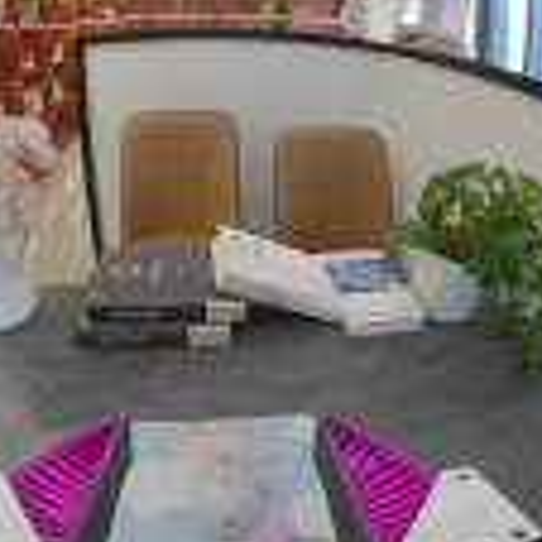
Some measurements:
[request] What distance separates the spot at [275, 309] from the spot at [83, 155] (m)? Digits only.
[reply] 1.148
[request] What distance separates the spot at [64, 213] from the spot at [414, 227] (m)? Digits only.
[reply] 2.760
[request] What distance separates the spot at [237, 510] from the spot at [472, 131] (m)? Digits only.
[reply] 1.026
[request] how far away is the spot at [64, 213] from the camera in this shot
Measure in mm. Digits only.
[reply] 2768
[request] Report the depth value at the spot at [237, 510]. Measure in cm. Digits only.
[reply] 37.4
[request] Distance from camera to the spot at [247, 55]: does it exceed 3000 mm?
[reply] no
